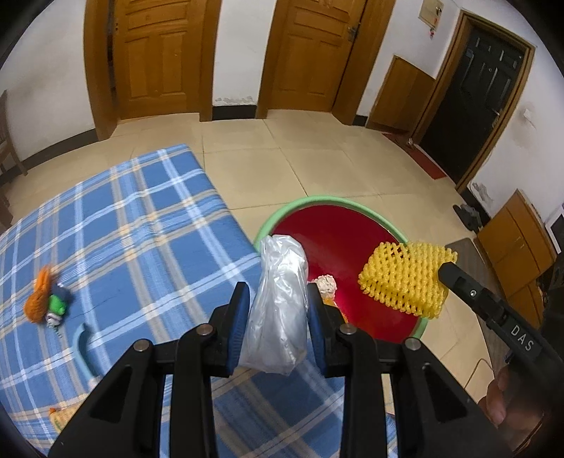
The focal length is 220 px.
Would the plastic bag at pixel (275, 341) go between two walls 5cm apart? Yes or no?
Yes.
